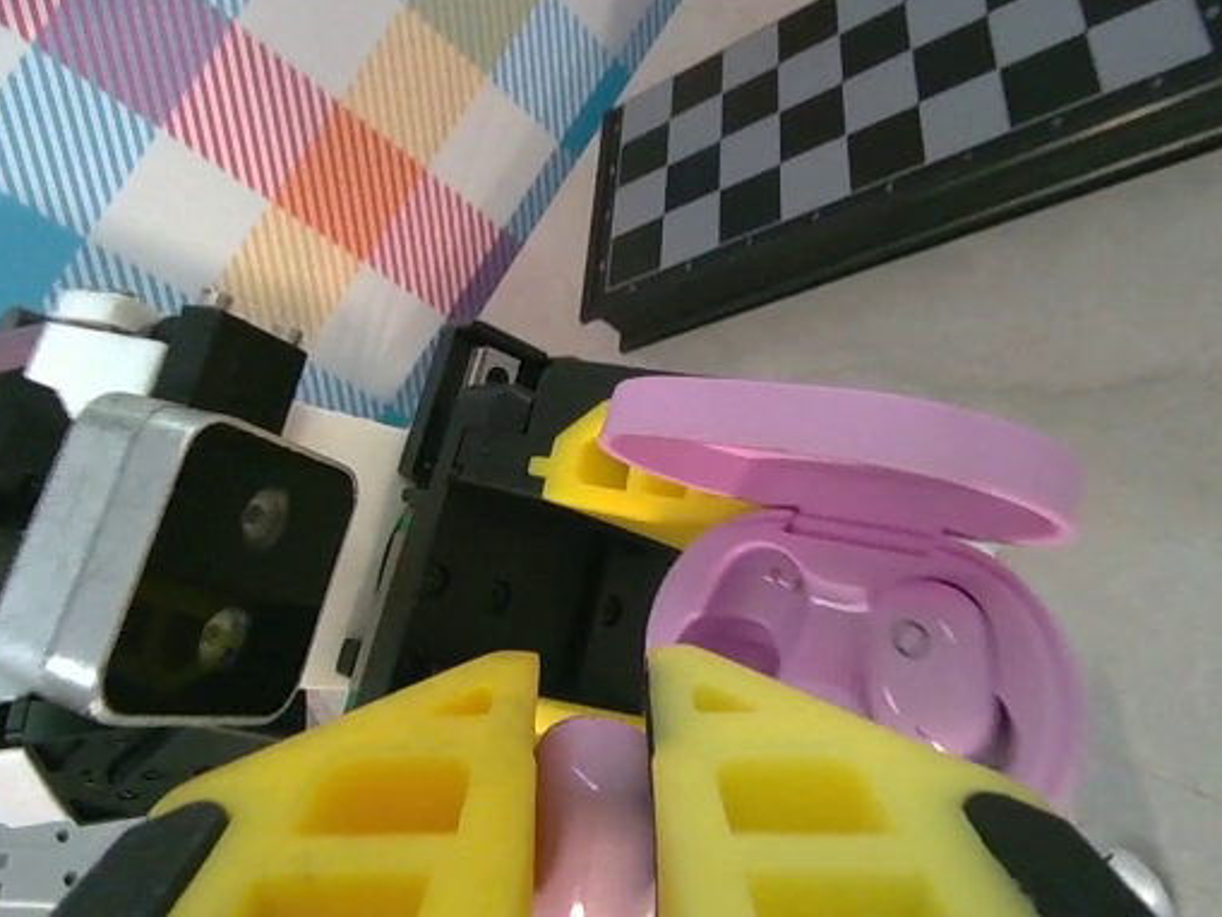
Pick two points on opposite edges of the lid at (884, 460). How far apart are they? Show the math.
True span ≈ 5.5 cm
Edges: (606, 417), (1078, 490)
Span in pixels = sqrt((1078 - 606)^2 + (490 - 417)^2) = 478 px
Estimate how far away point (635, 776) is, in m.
0.074
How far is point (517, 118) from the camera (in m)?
0.769
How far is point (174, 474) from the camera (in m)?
0.123
